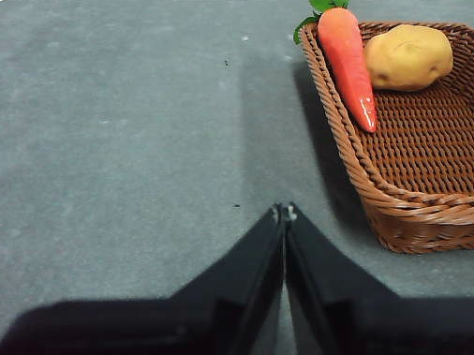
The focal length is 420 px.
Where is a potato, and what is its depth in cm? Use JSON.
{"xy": [408, 56], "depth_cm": 40.1}
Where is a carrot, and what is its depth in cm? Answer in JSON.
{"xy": [345, 60], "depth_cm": 39.1}
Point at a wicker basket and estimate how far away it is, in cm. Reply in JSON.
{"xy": [418, 209], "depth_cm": 21.8}
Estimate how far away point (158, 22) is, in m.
0.606
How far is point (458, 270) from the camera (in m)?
0.266
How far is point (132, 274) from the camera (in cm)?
24.9
